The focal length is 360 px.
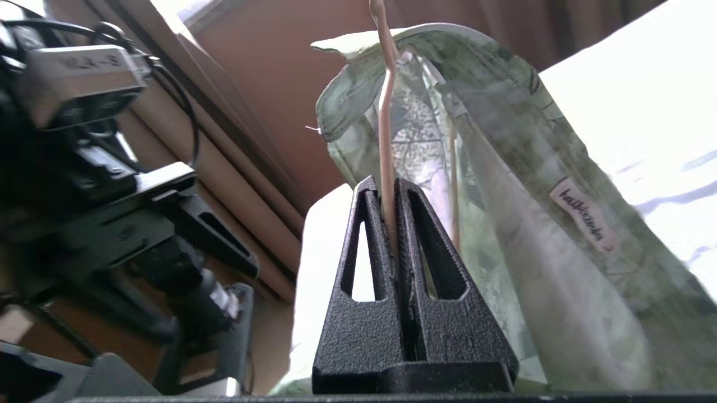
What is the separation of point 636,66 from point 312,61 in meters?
1.055

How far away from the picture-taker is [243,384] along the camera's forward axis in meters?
0.527

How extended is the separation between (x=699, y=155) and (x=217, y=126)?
1356mm

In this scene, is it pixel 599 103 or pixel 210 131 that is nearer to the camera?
pixel 599 103

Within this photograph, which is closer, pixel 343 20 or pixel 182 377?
pixel 182 377

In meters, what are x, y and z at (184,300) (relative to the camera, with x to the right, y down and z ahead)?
(-0.285, 0.159, 0.580)

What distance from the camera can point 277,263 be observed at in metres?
1.609

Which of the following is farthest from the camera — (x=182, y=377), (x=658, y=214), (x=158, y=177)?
(x=182, y=377)

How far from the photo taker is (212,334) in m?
0.623

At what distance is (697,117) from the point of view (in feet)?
1.506

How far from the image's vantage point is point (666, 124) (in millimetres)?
474

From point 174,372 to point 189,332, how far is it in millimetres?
66

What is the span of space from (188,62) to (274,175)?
51.8 cm

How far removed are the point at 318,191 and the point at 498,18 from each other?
3.261ft

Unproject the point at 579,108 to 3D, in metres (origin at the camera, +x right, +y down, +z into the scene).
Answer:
(0.367, -0.156, 0.594)

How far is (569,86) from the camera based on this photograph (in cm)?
66.5

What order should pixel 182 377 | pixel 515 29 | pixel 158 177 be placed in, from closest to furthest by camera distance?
pixel 158 177, pixel 182 377, pixel 515 29

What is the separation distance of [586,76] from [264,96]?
1115 millimetres

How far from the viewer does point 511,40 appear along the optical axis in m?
1.338

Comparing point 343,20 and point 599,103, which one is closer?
point 599,103

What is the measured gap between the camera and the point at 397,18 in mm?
1323

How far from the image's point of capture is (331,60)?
1.376m

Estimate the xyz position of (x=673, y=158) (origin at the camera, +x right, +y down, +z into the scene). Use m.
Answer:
(0.382, -0.053, 0.431)
